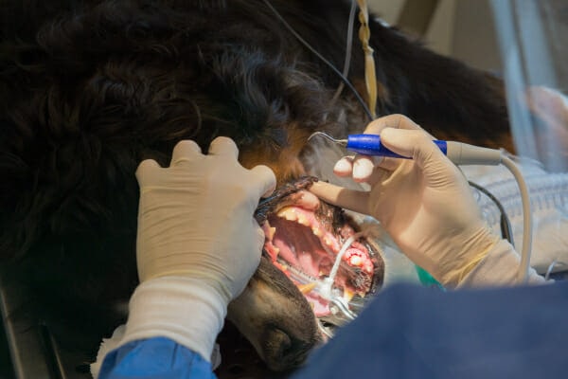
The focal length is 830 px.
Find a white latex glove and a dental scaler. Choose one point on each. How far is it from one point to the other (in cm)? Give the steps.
White latex glove: pixel (194, 242), depth: about 59.7 cm
Dental scaler: pixel (446, 147), depth: about 66.2 cm
Gap in the image plane: about 20.7 cm
Depth gap = 66.2 - 59.7 = 6.5 cm
Straight-line distance = sqrt(gap in the image plane^2 + depth gap^2) = sqrt(20.7^2 + 6.5^2) = 21.7 cm
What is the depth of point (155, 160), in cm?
65.0
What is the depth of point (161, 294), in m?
0.575
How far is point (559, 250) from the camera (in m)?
0.797
